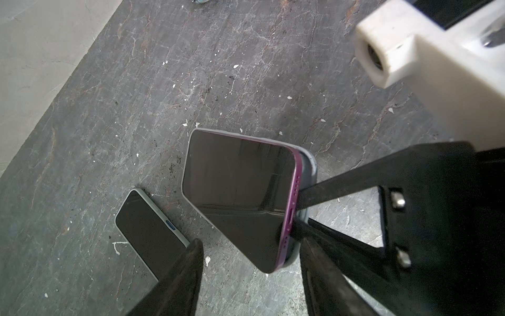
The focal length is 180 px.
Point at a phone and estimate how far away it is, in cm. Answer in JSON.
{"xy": [158, 242], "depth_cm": 28.0}
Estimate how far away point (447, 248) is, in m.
0.061
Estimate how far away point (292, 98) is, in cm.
25.7
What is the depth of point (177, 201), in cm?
29.2
